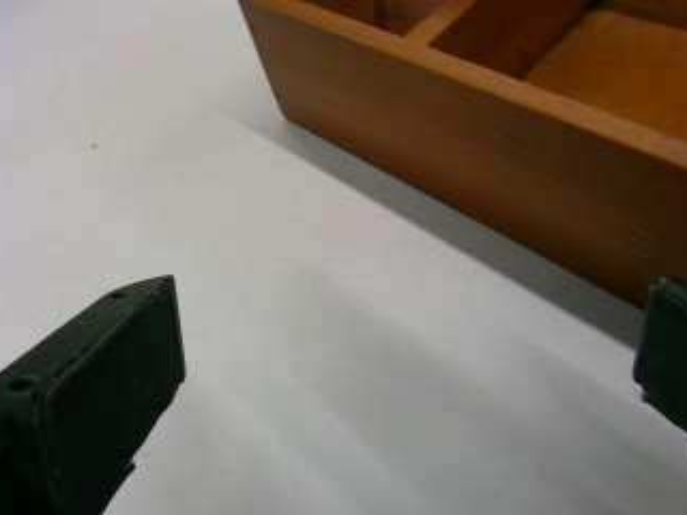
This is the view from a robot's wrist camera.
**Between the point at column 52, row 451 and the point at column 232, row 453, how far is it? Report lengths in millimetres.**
72 mm.

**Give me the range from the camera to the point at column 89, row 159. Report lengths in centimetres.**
19.9 cm.

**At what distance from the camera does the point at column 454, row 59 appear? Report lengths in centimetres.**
11.0 cm.

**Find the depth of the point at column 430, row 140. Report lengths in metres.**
0.132 m.

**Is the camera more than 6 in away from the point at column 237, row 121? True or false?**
True.

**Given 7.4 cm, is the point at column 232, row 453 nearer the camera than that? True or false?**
False.

